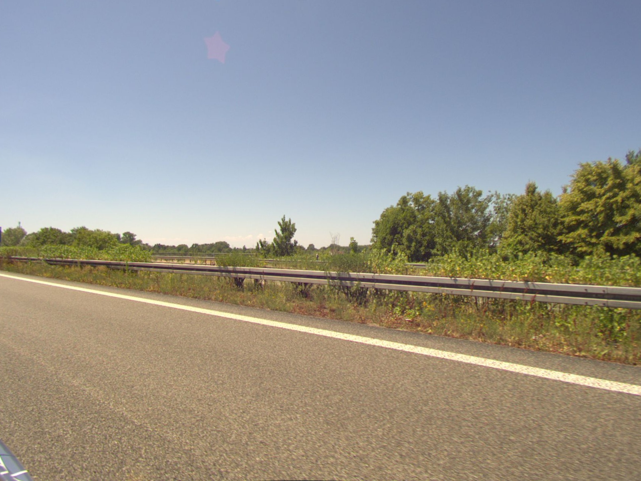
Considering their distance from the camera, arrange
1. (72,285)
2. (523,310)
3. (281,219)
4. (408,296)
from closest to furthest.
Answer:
(523,310) < (408,296) < (72,285) < (281,219)

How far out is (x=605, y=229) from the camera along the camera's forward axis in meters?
25.3

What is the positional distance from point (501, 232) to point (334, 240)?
17.7 metres

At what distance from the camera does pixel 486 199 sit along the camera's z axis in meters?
34.3

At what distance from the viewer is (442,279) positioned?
7.64 metres

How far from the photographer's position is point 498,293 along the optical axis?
23.0ft

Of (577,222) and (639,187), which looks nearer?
(639,187)

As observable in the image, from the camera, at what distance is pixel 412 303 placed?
27.1 ft

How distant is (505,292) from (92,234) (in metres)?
82.4

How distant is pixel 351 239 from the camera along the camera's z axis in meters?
36.8

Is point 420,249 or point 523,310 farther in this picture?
point 420,249

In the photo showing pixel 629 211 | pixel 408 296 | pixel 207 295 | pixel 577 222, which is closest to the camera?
pixel 408 296

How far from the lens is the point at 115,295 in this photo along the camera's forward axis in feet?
37.4

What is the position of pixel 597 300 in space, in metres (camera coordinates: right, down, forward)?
(4.14, 0.88, 6.17)

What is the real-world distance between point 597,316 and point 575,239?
2279 centimetres

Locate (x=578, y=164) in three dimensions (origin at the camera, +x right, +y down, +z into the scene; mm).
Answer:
(17346, -4962, 27651)

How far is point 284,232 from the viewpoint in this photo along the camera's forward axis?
150 feet

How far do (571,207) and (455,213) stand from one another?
8.07 metres

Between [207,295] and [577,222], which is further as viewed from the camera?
[577,222]

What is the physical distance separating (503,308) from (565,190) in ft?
91.0

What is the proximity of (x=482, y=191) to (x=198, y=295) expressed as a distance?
3100cm

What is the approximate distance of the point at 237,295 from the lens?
1082cm

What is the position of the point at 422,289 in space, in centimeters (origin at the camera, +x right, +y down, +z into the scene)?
(200, 93, 791)
